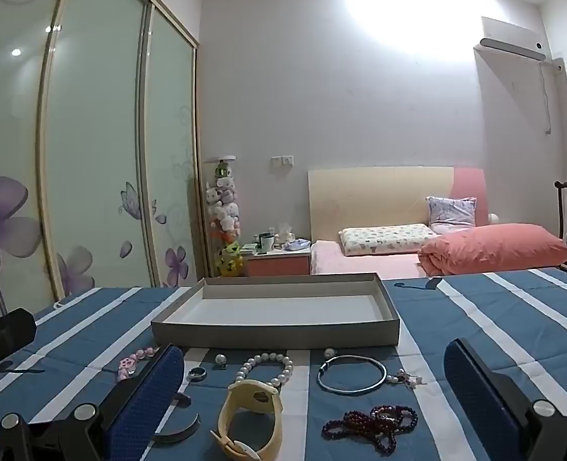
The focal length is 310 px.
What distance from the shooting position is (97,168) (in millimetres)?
1282

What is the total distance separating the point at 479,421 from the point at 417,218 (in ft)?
8.020

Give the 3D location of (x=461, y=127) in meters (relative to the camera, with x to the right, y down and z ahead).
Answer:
(1.468, -0.904, 2.245)

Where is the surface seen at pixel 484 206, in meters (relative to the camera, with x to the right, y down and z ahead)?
(1.640, -0.225, 2.201)

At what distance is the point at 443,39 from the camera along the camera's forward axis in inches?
84.61

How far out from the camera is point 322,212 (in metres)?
2.392

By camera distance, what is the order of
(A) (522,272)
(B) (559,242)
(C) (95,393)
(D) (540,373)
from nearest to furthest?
(D) (540,373) → (C) (95,393) → (A) (522,272) → (B) (559,242)

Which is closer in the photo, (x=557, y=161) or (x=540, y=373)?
(x=540, y=373)

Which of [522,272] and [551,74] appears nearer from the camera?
[522,272]

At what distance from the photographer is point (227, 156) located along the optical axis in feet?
8.164

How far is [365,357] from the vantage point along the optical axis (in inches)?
12.85

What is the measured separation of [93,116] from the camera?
1216mm

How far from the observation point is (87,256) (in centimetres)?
117.8

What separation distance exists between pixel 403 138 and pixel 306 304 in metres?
2.202

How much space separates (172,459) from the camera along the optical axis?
19.2 centimetres

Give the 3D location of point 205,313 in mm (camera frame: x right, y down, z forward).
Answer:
(-132, 135, 502)

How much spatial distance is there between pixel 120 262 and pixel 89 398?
1321 millimetres

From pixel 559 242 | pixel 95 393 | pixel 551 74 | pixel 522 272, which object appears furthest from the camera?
pixel 551 74

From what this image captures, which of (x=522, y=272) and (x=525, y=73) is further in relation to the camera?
(x=525, y=73)

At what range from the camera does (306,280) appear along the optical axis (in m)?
0.561

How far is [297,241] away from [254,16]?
2020 mm

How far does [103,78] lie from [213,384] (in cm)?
156.1

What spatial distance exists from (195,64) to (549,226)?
3.598 metres
